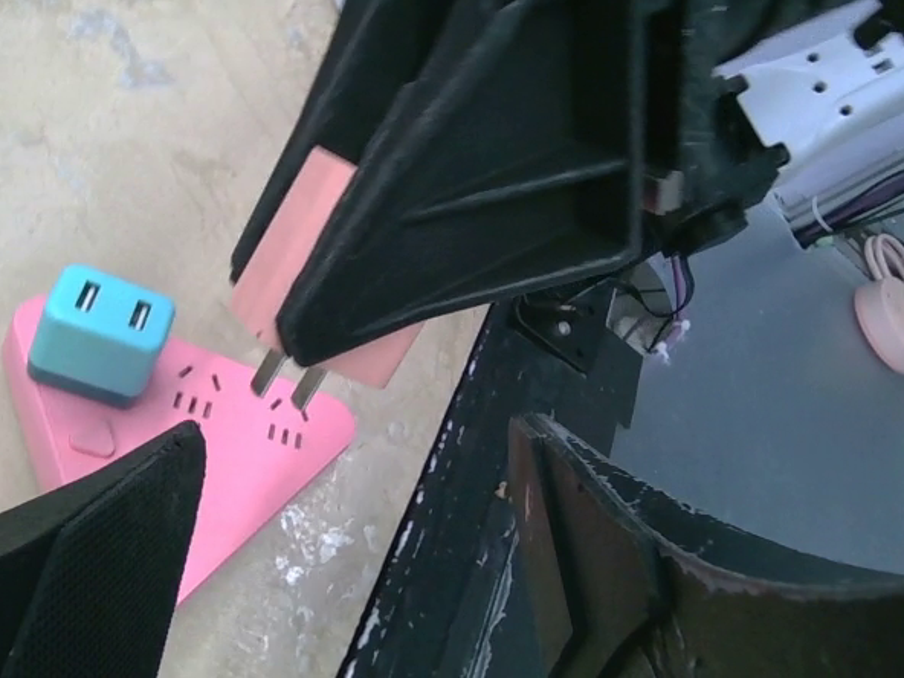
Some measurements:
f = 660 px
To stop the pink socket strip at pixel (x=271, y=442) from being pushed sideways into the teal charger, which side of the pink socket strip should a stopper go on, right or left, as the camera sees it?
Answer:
left
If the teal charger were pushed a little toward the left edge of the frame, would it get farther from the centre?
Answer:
yes
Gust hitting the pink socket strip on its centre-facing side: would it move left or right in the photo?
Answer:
left
